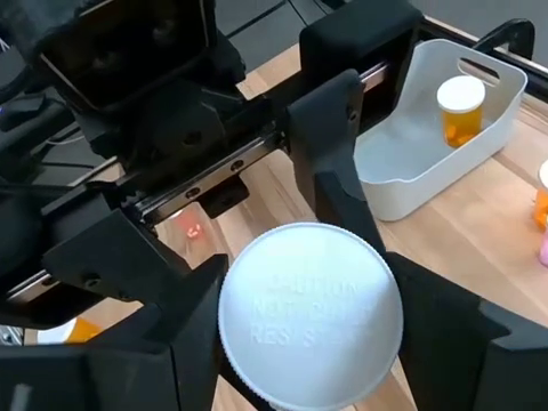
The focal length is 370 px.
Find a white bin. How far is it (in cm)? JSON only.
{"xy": [410, 164], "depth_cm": 44.2}
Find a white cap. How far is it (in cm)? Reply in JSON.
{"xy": [461, 91], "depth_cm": 38.7}
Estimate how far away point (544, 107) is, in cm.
42.0
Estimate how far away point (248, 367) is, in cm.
8.8
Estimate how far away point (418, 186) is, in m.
0.37
